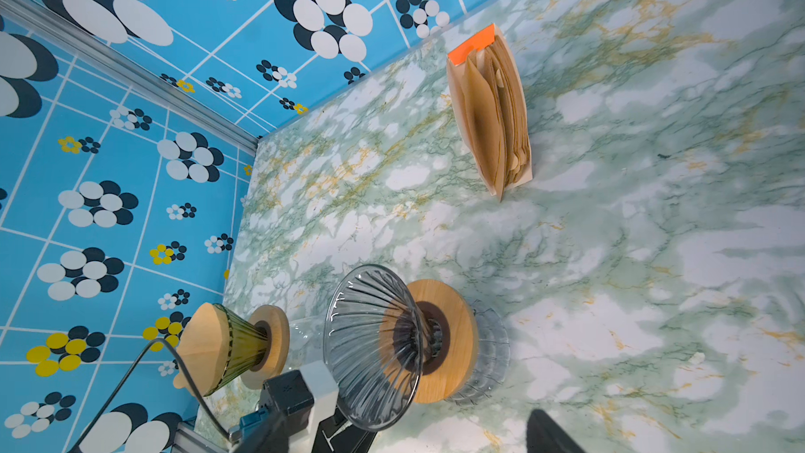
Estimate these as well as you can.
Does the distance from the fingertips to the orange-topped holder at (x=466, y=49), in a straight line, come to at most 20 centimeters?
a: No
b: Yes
a
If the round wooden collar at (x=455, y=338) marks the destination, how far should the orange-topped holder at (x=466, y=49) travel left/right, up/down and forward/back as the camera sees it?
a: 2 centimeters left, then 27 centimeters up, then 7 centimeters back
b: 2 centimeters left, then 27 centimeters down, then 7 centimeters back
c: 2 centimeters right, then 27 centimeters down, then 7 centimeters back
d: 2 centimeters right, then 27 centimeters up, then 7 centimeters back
b
